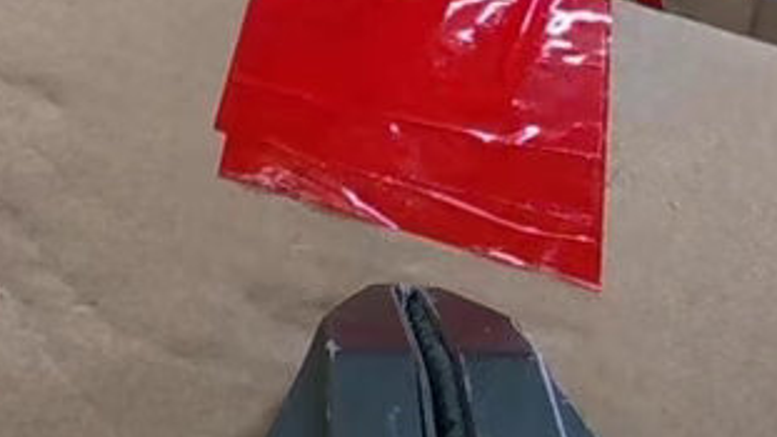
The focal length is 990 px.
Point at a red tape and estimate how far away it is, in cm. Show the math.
Pixel: (420, 106)
Edge pixels: (239, 34), (608, 143)
Size in the image = √((608 - 239)² + (143 - 34)²) = 385 px
True size ≈ 4.6 cm
Depth = focal length · true size / size in the image = 990 · 4.6 / 385 = 11.8 cm
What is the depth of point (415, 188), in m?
0.113
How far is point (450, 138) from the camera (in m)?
0.116
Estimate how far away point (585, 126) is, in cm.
11.9
